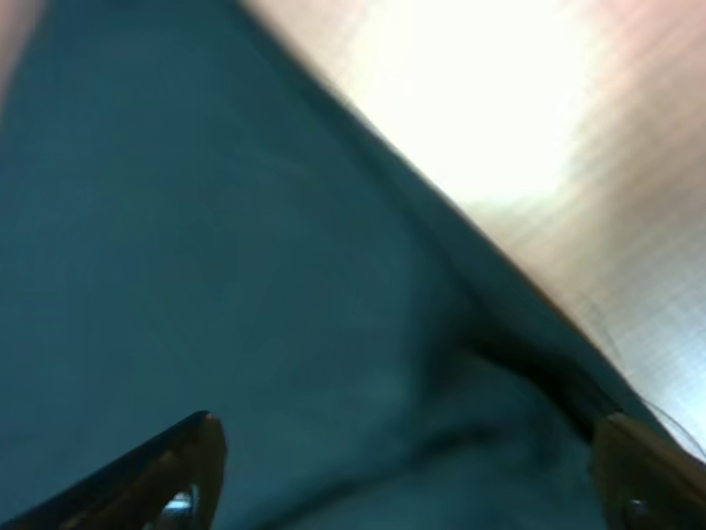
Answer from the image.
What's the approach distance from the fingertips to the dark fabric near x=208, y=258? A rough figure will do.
It's 11 cm.
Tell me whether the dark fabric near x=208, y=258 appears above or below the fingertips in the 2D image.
In the 2D image, the dark fabric near x=208, y=258 is above the fingertips.
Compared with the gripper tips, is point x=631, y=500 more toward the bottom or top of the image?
Point x=631, y=500 is closer to the bottom edge than the gripper tips.
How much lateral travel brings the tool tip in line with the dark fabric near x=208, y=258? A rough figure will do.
Estimate: 8 cm left.
